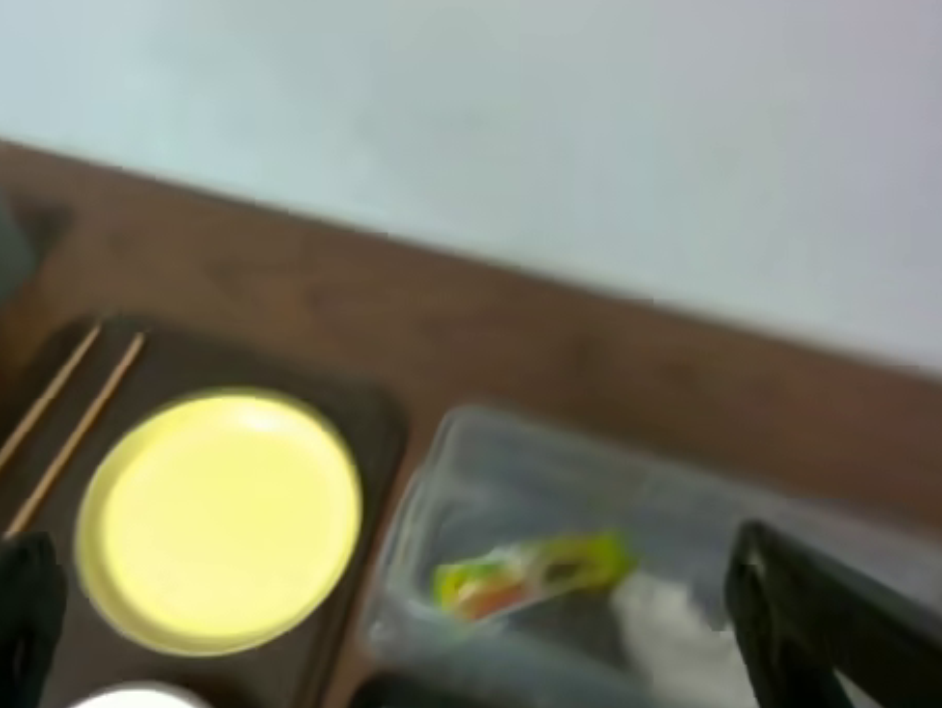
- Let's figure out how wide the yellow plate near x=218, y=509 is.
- ~0.190 m
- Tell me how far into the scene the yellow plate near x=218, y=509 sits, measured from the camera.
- ~0.473 m
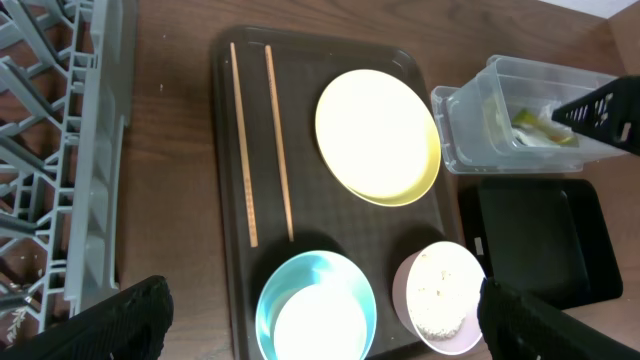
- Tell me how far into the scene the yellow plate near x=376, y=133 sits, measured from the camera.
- ~0.436 m
